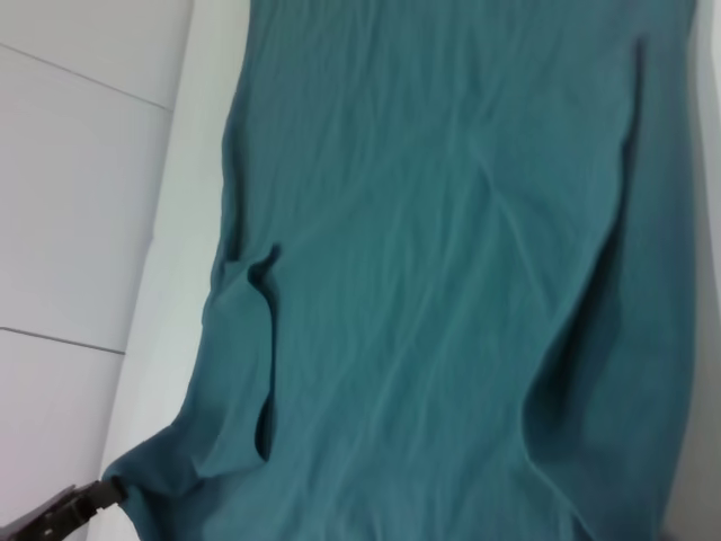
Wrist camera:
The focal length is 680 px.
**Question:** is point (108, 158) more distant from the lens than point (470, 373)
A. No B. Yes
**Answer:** B.

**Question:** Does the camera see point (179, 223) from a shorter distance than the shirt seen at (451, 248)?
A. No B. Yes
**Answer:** A.

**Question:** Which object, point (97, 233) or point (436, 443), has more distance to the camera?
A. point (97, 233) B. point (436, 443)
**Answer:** A.

